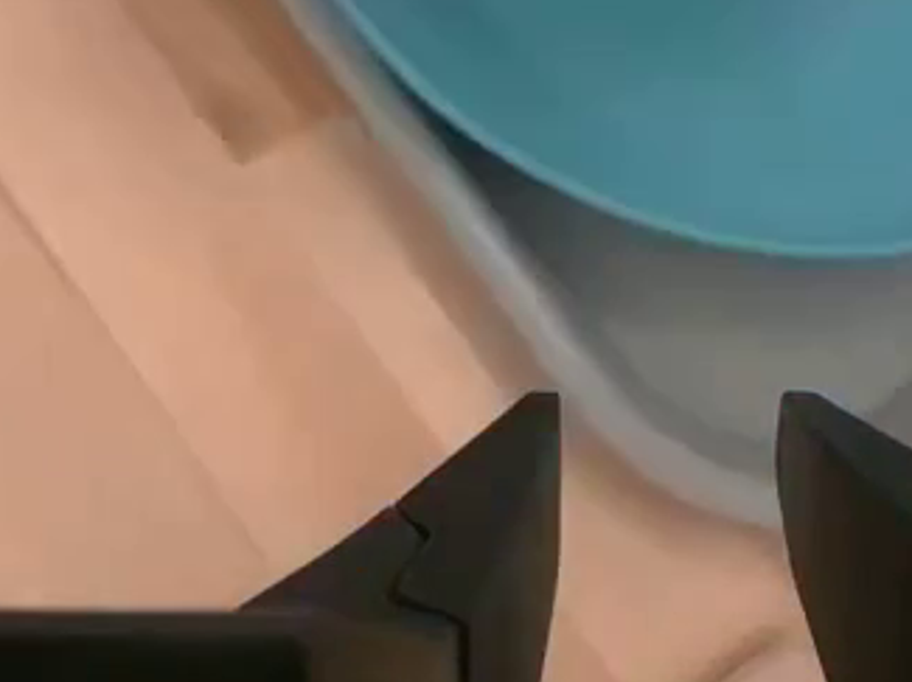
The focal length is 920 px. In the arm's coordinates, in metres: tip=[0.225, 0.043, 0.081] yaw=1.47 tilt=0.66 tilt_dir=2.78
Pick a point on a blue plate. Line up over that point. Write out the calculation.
Blue plate: at (801, 35)
Going straight down, the gripper lands at: (542, 471)
Offset right in the picture ≈ 0.070 m
Offset up in the picture ≈ 0.118 m
Picture right, in the arm's axes = (cos(yaw), sin(yaw)) = (cos(1.47), sin(1.47)) = (0.101, 0.995)
Picture up, in the arm's axes = (-sin(yaw), cos(yaw)) = (-0.995, 0.101)
Move = offset right * picture right + offset up * picture up = 0.070 * (0.101, 0.995) + 0.118 * (-0.995, 0.101) = (-0.110, 0.082) m
Goal = tip + move = (0.225, 0.043) + (-0.110, 0.082) = (0.115, 0.125) m
Length of the move = sqrt((-0.110)^2 + 0.082^2) = 0.137 m
Lined up already (within 0.02 m)? 0.137 >= 0.02, so no
